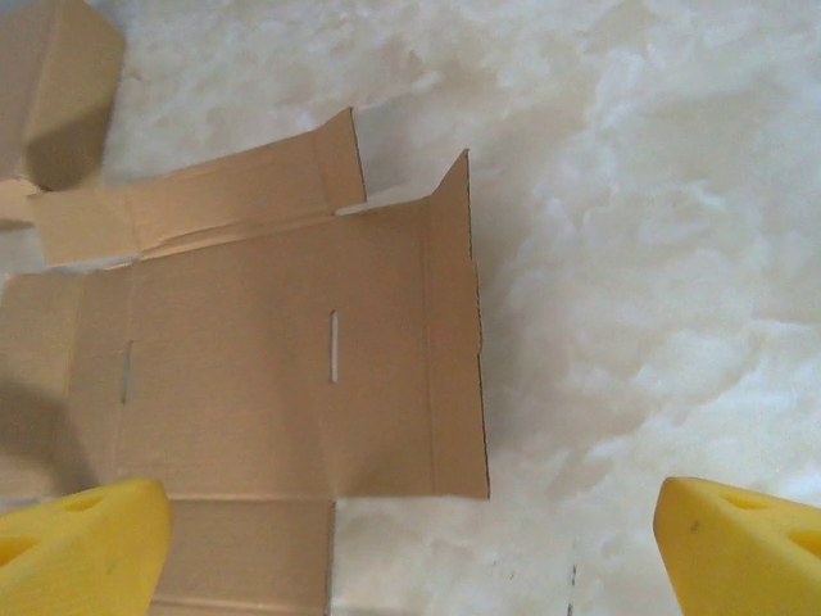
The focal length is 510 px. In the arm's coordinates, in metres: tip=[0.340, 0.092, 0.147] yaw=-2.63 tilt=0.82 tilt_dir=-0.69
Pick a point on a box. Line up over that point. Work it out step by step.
Box: at (277, 365)
Where the gripper would land: (528, 484)
Offset right in the picture ≈ -0.131 m
Offset up in the picture ≈ 0.062 m
Picture right, in the arm's axes = (cos(yaw), sin(yaw)) = (cos(-2.63), sin(-2.63)) = (-0.872, -0.490)
Picture up, in the arm's axes = (-sin(yaw), cos(yaw)) = (0.490, -0.872)
Move = offset right * picture right + offset up * picture up = -0.131 * (-0.872, -0.490) + 0.062 * (0.490, -0.872) = (0.145, 0.010) m
Target = tip + move = (0.340, 0.092) + (0.145, 0.010) = (0.485, 0.102) m
Distance to move = sqrt(0.145^2 + 0.010^2) = 0.145 m
Already lined up (within 0.02 m)? 0.145 >= 0.02, so no
